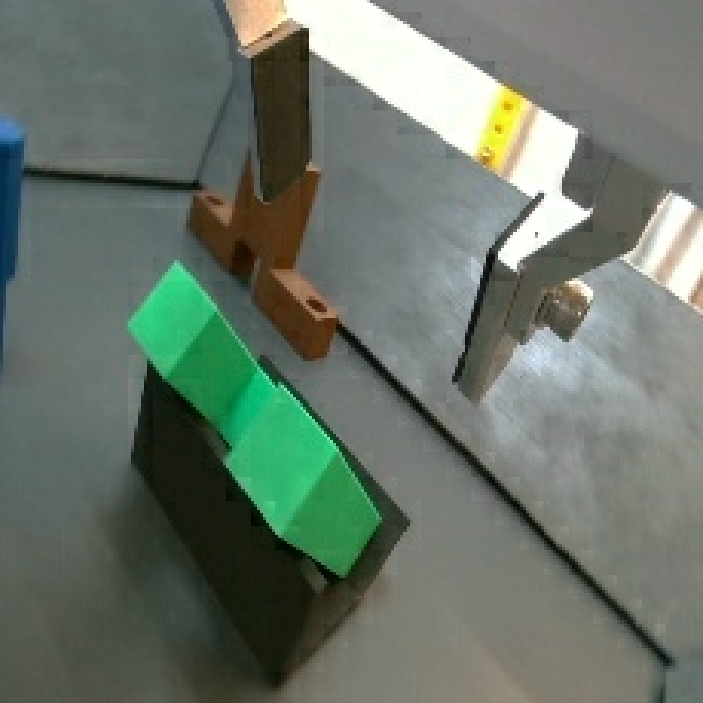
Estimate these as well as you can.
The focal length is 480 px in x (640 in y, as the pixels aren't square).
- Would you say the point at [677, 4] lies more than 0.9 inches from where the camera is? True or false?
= True
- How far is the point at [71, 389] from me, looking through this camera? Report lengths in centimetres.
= 26.5
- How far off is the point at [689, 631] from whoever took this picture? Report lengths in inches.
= 12.7
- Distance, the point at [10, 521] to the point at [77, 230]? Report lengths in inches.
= 9.3
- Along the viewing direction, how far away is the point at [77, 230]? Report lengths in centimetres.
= 38.3
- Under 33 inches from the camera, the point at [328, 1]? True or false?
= True
